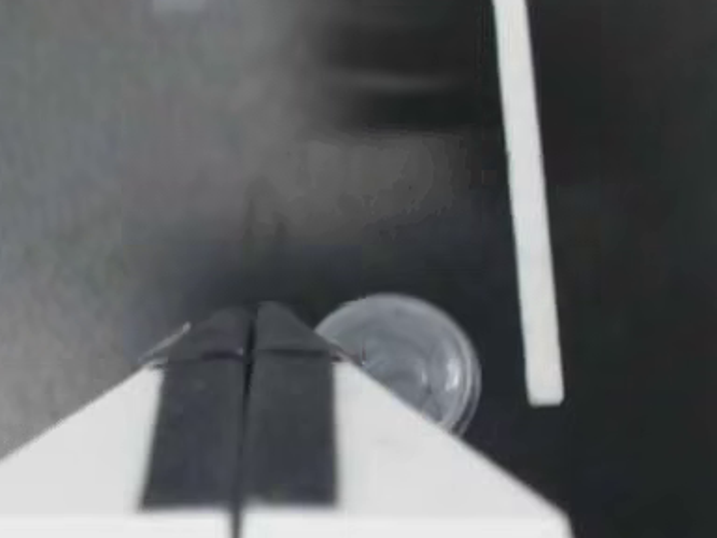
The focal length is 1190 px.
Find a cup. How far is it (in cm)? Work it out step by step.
Location: (415, 359)
Endpoints: (349, 300), (479, 398)
Size in the image = sqrt((479 - 349)^2 + (398 - 300)^2) = 163 px
Physical size ≈ 4.6 cm
Depth = focal length * physical size / size in the image = 1190 * 4.6 / 163 = 33.6 cm
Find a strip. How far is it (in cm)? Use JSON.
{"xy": [523, 167], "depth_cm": 34.2}
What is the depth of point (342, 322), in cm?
33.5
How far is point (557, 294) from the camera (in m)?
0.33
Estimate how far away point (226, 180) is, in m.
0.36
